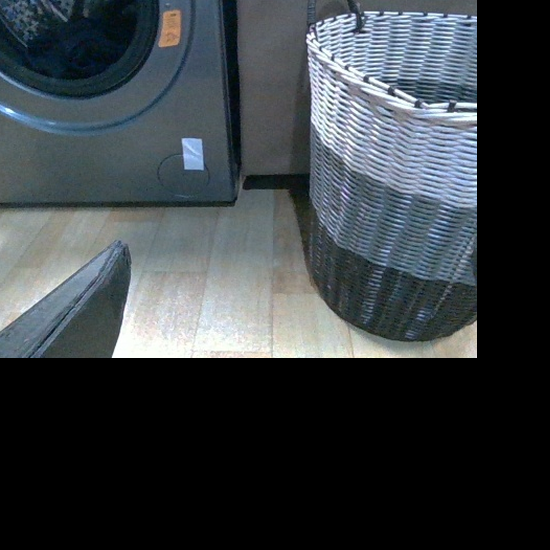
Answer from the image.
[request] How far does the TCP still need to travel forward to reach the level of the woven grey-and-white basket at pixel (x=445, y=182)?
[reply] 31.1 cm.
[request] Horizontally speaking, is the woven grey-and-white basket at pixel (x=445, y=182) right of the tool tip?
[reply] Yes.
